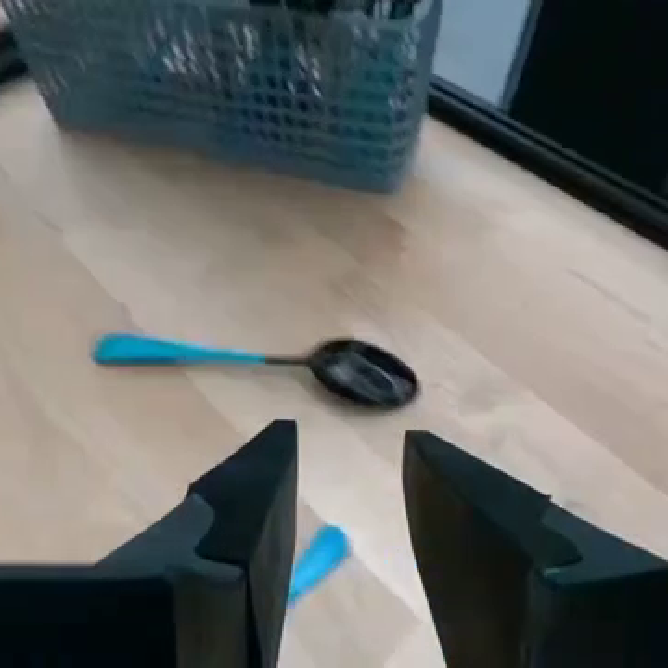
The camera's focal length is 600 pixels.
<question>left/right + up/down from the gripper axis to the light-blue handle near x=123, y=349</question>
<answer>Move the gripper 12 centimeters to the left and 8 centimeters down.</answer>
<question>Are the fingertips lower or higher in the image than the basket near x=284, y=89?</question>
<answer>In the image, the fingertips appear lower than the basket near x=284, y=89.</answer>
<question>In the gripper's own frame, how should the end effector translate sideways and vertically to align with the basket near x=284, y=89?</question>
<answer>The in-plane displacement from the gripper axis to the basket near x=284, y=89 amounts to 2 centimeters to the left and 7 centimeters up.</answer>
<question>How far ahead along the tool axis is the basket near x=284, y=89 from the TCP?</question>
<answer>The basket near x=284, y=89: 35 centimeters.</answer>
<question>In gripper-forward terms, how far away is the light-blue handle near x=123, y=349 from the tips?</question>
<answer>Close to 25 centimeters.</answer>
